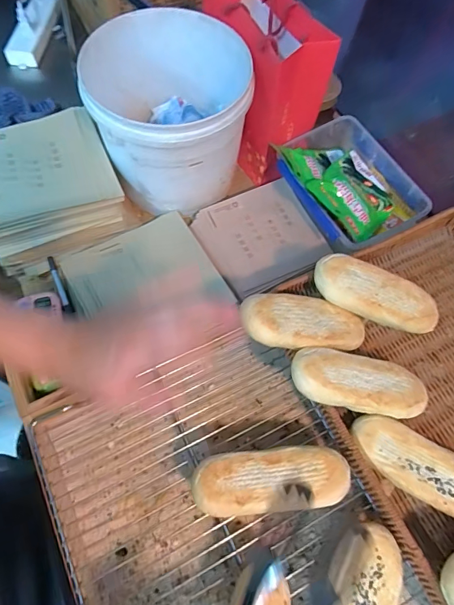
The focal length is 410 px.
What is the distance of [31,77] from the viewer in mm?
825

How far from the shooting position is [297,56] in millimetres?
498

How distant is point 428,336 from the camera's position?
513mm

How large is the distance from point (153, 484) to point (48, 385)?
17.9 cm

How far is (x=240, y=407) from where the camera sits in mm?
522

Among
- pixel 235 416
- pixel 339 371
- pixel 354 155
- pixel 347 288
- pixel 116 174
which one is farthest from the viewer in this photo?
pixel 354 155

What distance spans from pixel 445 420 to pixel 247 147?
48.4cm

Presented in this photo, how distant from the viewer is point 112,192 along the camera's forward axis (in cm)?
55.1

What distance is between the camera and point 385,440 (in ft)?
1.403

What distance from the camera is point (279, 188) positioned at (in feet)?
2.130

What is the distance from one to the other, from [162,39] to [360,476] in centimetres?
61.5

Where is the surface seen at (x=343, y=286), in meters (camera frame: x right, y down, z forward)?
(0.132, -0.018, 0.468)

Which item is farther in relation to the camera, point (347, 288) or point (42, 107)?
point (42, 107)

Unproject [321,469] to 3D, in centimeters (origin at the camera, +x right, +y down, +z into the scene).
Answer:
(9.6, 17.0, 42.0)

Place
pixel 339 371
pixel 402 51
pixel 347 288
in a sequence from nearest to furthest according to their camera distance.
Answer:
1. pixel 339 371
2. pixel 347 288
3. pixel 402 51

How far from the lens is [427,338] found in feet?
1.679

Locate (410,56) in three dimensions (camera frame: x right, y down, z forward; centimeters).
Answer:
(83.5, -112.2, 188.6)

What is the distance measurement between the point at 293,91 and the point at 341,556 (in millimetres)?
540

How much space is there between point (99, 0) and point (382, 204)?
58.2 cm

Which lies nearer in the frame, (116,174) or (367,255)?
(367,255)

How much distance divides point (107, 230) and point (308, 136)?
1.118 feet

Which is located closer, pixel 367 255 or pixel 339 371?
pixel 339 371

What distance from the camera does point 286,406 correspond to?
20.86 inches
